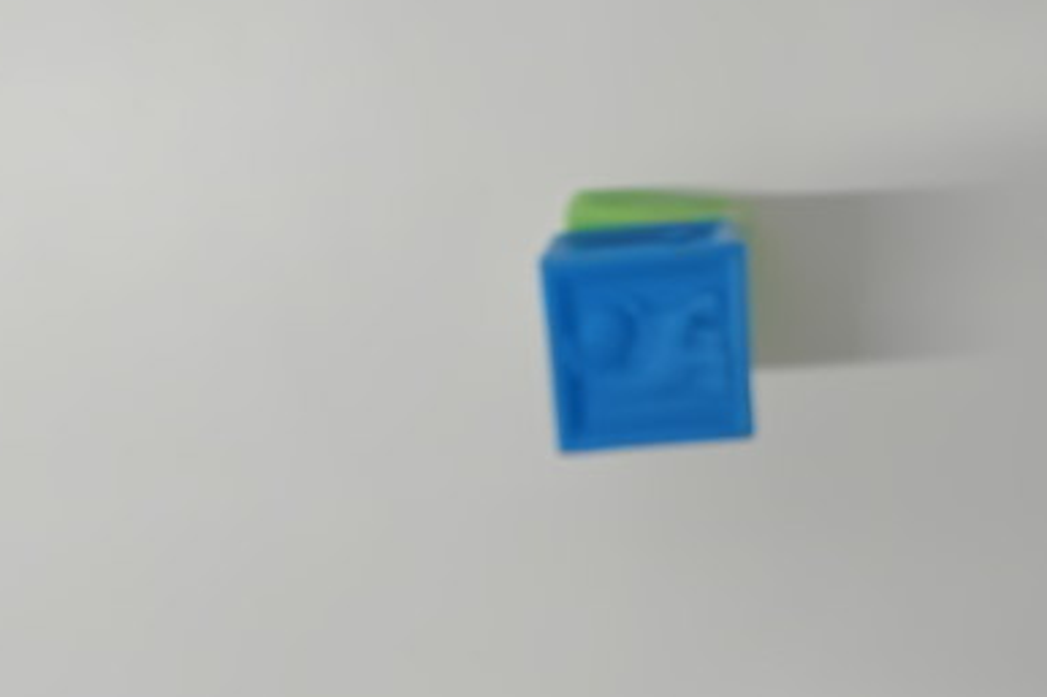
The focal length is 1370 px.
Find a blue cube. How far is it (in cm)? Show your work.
Location: (646, 302)
Edges: (551, 342), (748, 326)
Apparent span = √((748 − 551)² + (342 − 326)²) = 198 px
True span ≈ 5.2 cm
Depth = focal length × true span / apparent span = 1370 × 5.2 / 198 = 36.0 cm
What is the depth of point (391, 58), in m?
0.44
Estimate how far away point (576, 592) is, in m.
0.49
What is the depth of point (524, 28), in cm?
43.6
